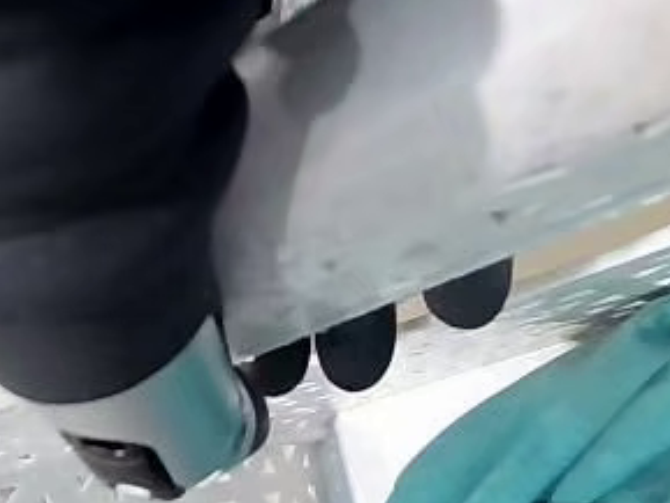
How far off is the point at (460, 228) from whoever took this picture (cm)? Roughly is fine. Number only.
8

Farther one, the point at (202, 427) or the point at (636, 126)?
point at (202, 427)

Depth estimate for the point at (256, 439), please. Use cm. Roughly is fine. Number only.
10

The point at (474, 251) — depth (cm)? Roughly is fine. Number only.
9

Can you tell how far the point at (237, 286) is from the camera (cm)? Roughly is fine. Number only.
9

Distance of the point at (439, 476) from the lens (cm)? Roughly is fine. Number only.
19

Based on this photo, what's the distance between the point at (439, 476) and the point at (202, 427) (cm)? Roughly is fine. Number only.
12

What is the direct line distance between the point at (256, 439) and the point at (636, 126) (cm)? Roughly is fine. Number only.
7

